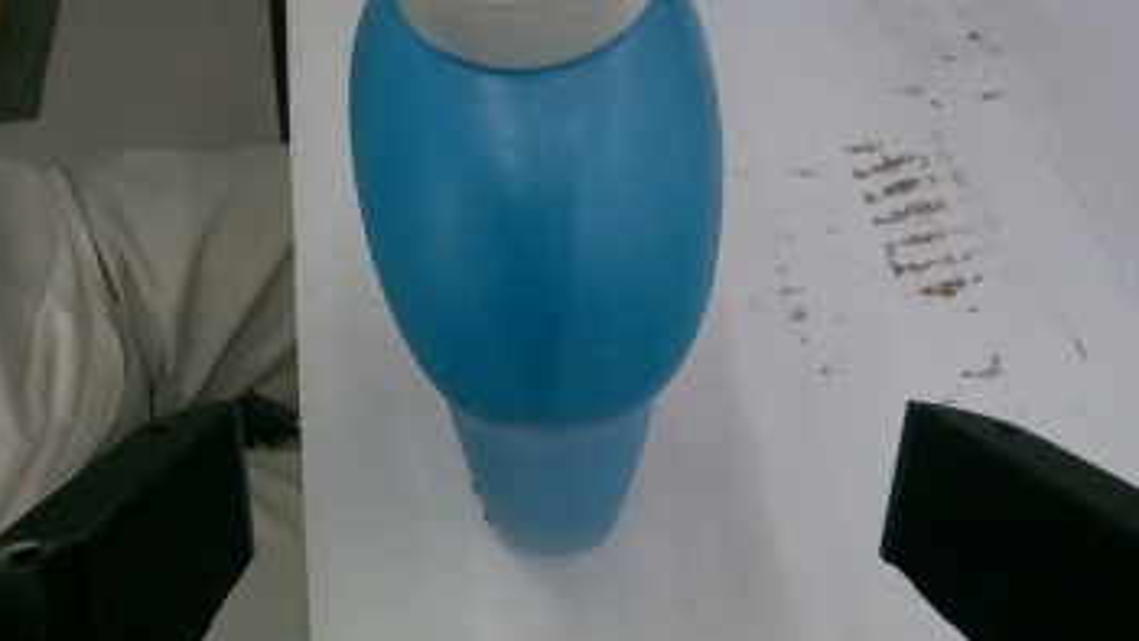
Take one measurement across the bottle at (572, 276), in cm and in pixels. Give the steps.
Real size ≈ 4.6 cm
Endpoints: (379, 276), (711, 276)
Size in pixels = 711 − 379 = 332 px
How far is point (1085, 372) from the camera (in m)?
0.245
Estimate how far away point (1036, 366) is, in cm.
24.7
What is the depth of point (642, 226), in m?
0.088
